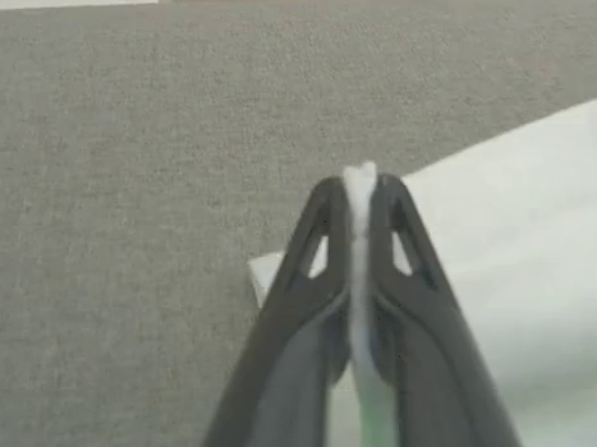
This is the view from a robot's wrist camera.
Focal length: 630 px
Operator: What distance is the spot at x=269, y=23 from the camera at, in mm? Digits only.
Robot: 304
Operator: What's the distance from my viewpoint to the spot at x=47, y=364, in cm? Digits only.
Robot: 18.7
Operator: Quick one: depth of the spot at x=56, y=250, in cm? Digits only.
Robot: 21.1
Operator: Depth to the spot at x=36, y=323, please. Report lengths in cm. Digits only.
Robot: 19.5
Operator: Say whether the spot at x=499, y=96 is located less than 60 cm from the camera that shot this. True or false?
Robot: true
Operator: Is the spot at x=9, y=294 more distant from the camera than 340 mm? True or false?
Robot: false
